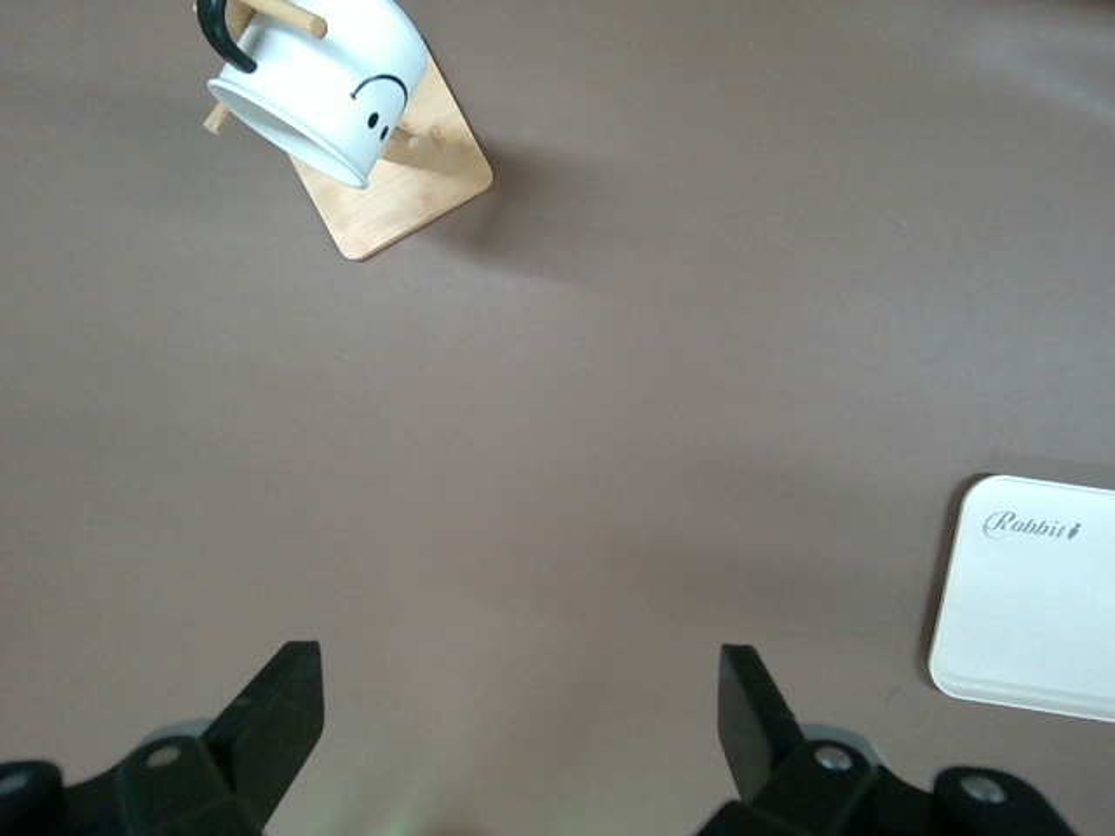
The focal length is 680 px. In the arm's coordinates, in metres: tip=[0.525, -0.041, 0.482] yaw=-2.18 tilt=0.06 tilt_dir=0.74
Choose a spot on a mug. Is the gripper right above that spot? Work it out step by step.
Mug: at (326, 100)
Going straight down, the gripper lands at: (581, 451)
Gap right in the picture ~ -0.117 m
Gap up in the picture ~ 0.216 m
Picture right, in the arm's axes = (cos(yaw), sin(yaw)) = (cos(-2.18), sin(-2.18)) = (-0.572, -0.820)
Picture up, in the arm's axes = (-sin(yaw), cos(yaw)) = (0.820, -0.572)
Move = gap right * picture right + gap up * picture up = -0.117 * (-0.572, -0.820) + 0.216 * (0.820, -0.572) = (0.244, -0.028) m
Target = tip + move = (0.525, -0.041) + (0.244, -0.028) = (0.769, -0.069) m
Length of the move = sqrt(0.244**2 + (-0.028)**2) = 0.246 m
Lined up (within 0.02 m)? 0.246 >= 0.02, so no
